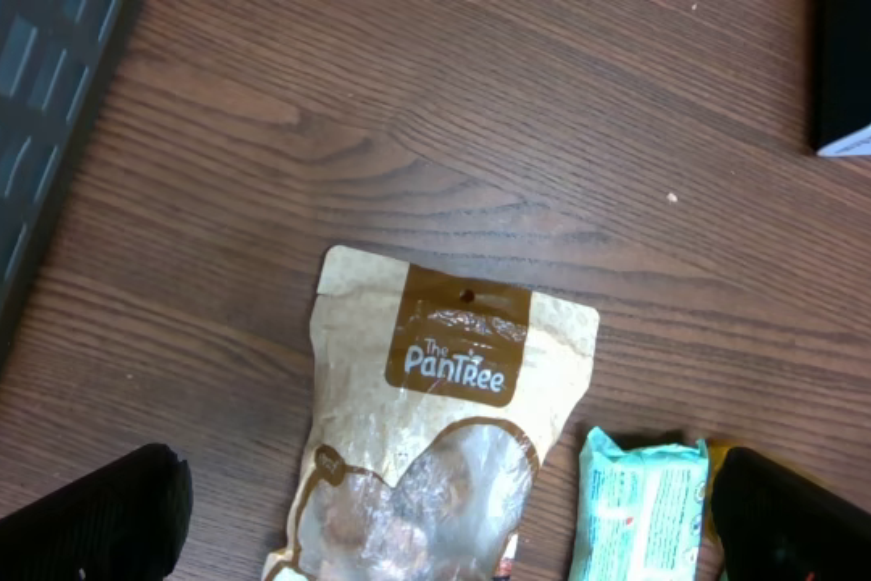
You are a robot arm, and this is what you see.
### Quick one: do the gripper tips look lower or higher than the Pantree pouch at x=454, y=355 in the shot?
In the shot, the gripper tips appear lower than the Pantree pouch at x=454, y=355.

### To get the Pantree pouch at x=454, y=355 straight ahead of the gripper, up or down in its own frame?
It's down.

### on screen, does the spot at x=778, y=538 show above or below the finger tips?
The spot at x=778, y=538 appears below the finger tips in the photo.

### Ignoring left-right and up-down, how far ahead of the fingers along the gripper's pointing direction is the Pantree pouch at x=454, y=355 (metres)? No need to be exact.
0.16 metres from the fingertips.

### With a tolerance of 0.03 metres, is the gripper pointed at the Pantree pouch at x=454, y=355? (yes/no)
No

